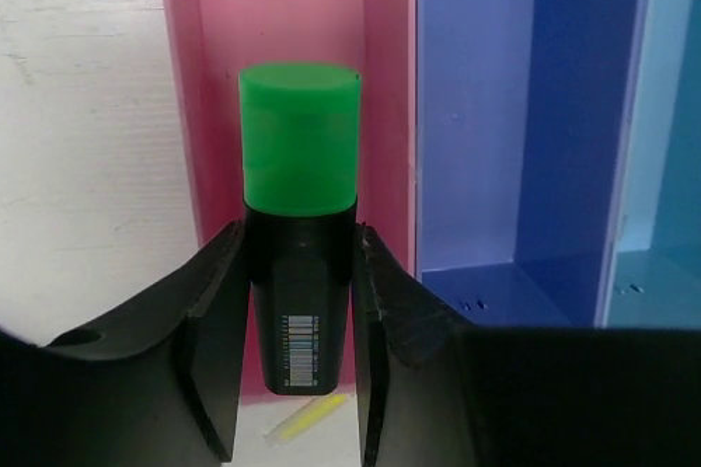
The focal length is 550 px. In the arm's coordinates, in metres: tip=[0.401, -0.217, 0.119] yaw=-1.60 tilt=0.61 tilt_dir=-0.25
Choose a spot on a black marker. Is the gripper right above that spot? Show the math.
Black marker: pixel (299, 310)
Where the gripper would land: (301, 236)
Offset right in the picture ≈ -0.003 m
Offset up in the picture ≈ -0.013 m
Picture right, in the arm's axes = (cos(yaw), sin(yaw)) = (cos(-1.60), sin(-1.60)) = (-0.029, -1.000)
Picture up, in the arm's axes = (-sin(yaw), cos(yaw)) = (1.000, -0.029)
Move = offset right · picture right + offset up · picture up = -0.003 · (-0.029, -1.000) + (-0.013) · (1.000, -0.029) = (-0.013, 0.003) m
Target = tip + move = (0.401, -0.217) + (-0.013, 0.003) = (0.388, -0.214) m
Length of the move = √((-0.013)² + 0.003²) = 0.013 m
Lined up (within 0.02 m)? 0.013 < 0.02, so yes
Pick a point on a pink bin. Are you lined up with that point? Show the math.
Pink bin: pixel (185, 42)
Where the gripper would land: (301, 236)
Offset right in the picture ≈ -0.032 m
Offset up in the picture ≈ 0.049 m
Picture right, in the arm's axes = (cos(yaw), sin(yaw)) = (cos(-1.60), sin(-1.60)) = (-0.029, -1.000)
Picture up, in the arm's axes = (-sin(yaw), cos(yaw)) = (1.000, -0.029)
Move = offset right · picture right + offset up · picture up = -0.032 · (-0.029, -1.000) + 0.049 · (1.000, -0.029) = (0.050, 0.031) m
Target = tip + move = (0.401, -0.217) + (0.050, 0.031) = (0.451, -0.186) m
Length of the move = √(0.050² + 0.031²) = 0.059 m
Lined up (within 0.02 m)? 0.059 ≥ 0.02, so no
